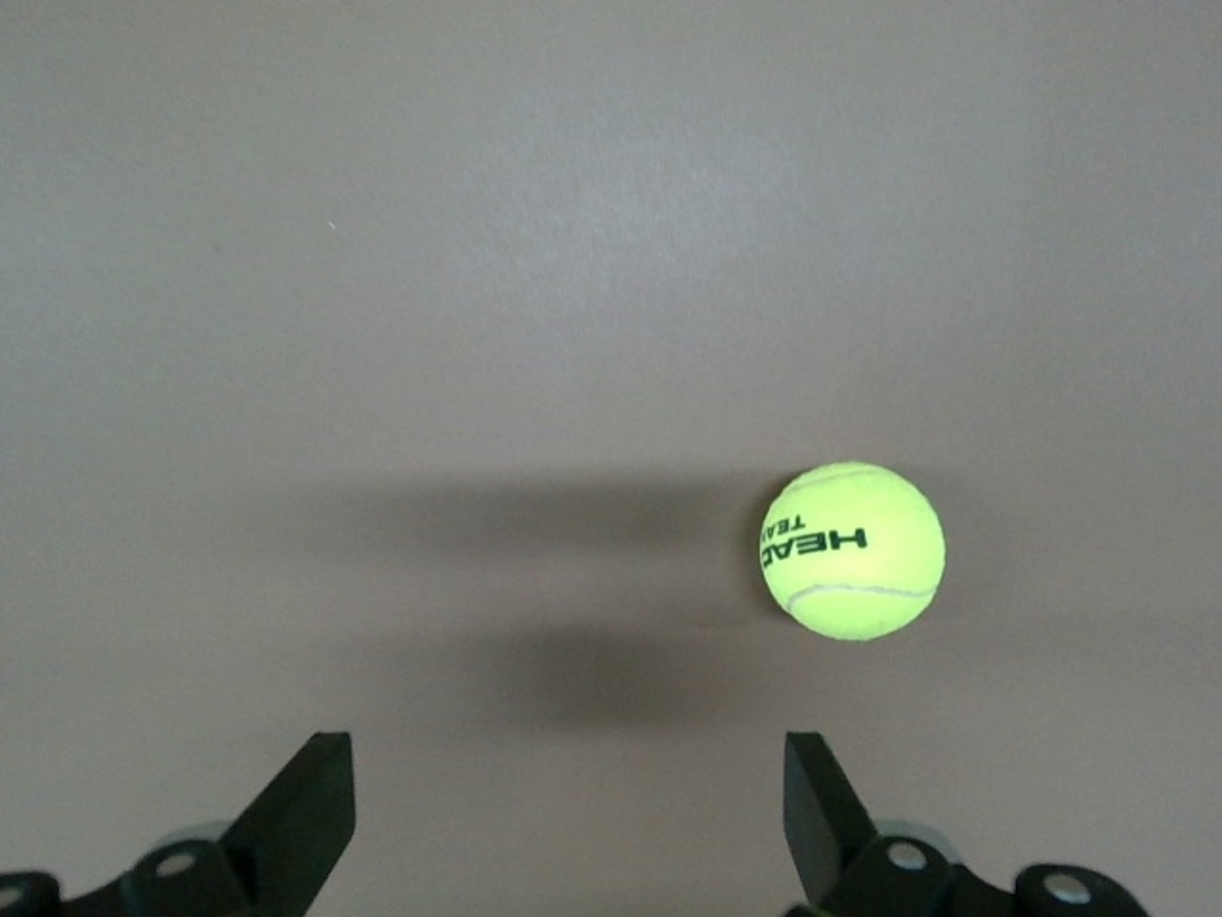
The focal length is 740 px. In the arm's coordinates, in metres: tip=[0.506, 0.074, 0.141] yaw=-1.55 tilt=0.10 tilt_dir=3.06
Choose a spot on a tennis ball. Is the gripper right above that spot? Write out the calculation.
Tennis ball: pixel (850, 535)
Going straight down, the gripper lands at: (595, 555)
Offset right in the image ≈ 0.088 m
Offset up in the image ≈ 0.020 m
Image right, in the arm's axes = (cos(yaw), sin(yaw)) = (cos(-1.55), sin(-1.55)) = (0.021, -1.000)
Image up, in the arm's axes = (-sin(yaw), cos(yaw)) = (1.000, 0.021)
Move = offset right * image right + offset up * image up = 0.088 * (0.021, -1.000) + 0.020 * (1.000, 0.021) = (0.022, -0.088) m
Goal = tip + move = (0.506, 0.074) + (0.022, -0.088) = (0.528, -0.014) m
Distance to move = sqrt(0.022^2 + (-0.088)^2) = 0.091 m
Lined up (within 0.02 m)? 0.091 >= 0.02, so no
